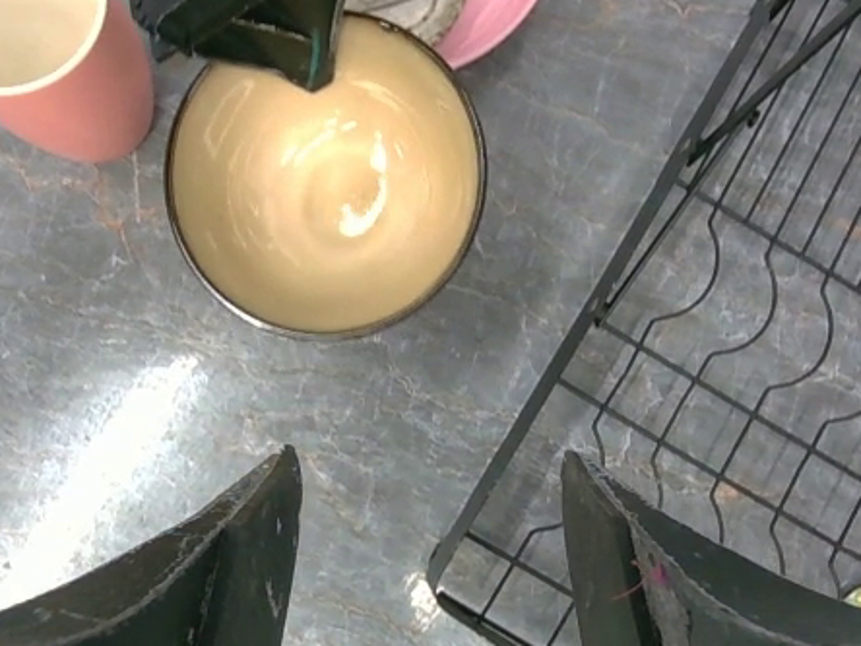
[request] If this photo were flipped vertically, would the salmon-pink mug appear on the left or right side of the gripper?
Options: right | left
[reply] left
[request] Suppose someone pokes the dish rack seen at (813,355) so it slides left in the picture; does it go toward the centre or away from the centre of the frame?
Options: toward the centre | away from the centre
[reply] toward the centre
[request] Gripper's trailing side when heading for the salmon-pink mug, camera view: right or left?
Options: left | right
[reply] right
